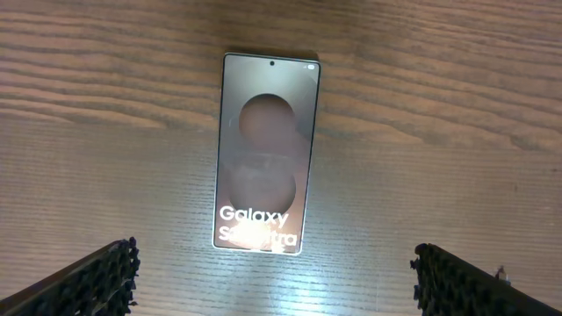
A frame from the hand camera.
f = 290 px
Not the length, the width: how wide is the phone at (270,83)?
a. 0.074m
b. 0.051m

a

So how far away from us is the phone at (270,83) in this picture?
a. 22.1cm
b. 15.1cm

a

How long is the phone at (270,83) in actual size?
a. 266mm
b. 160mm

b

